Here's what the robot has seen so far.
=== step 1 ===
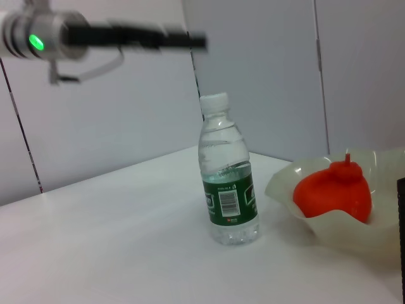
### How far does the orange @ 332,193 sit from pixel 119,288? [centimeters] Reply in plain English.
That's roughly 26.0 cm.

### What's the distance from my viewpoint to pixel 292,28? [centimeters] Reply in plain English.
Its depth is about 61.9 cm.

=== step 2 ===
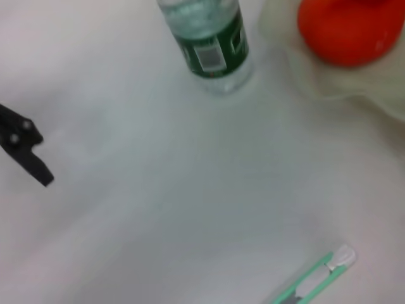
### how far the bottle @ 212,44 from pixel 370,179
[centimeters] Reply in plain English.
approx 16.4 cm

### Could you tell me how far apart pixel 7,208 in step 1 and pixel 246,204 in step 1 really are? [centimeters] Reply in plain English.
It comes to 53.2 cm.

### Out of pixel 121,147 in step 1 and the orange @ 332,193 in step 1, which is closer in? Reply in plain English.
I'd say the orange @ 332,193 in step 1.

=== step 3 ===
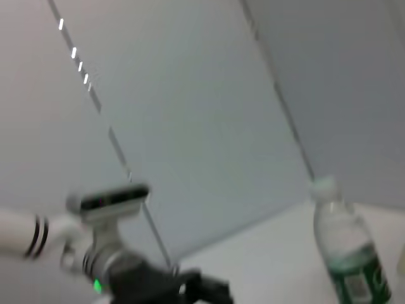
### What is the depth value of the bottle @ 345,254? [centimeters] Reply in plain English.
The depth is 41.4 cm.

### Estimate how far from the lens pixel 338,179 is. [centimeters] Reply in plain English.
About 83.9 cm.

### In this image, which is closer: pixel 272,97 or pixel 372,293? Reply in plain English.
pixel 372,293

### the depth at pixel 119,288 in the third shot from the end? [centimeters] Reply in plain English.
42.0 cm.

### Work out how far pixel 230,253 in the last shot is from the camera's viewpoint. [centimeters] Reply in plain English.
Looks like 81.1 cm.

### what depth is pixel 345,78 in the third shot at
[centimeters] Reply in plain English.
67.6 cm, roughly.

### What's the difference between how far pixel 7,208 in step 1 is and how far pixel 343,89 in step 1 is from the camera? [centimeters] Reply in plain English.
18.2 cm behind.

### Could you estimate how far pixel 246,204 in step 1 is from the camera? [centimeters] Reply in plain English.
Looks like 44.2 cm.

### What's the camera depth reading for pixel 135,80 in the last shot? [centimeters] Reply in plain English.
Somewhere near 83.8 cm.

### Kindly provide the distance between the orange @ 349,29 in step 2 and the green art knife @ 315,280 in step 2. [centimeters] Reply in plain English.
Just about 19.9 cm.

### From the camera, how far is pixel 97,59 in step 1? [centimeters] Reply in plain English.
Roughly 82.0 cm.

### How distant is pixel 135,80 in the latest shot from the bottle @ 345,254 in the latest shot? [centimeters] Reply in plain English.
approx 58.6 cm

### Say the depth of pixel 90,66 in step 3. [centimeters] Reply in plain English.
Around 81.4 cm.

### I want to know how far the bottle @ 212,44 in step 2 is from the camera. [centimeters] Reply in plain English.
It's about 30.7 cm away.

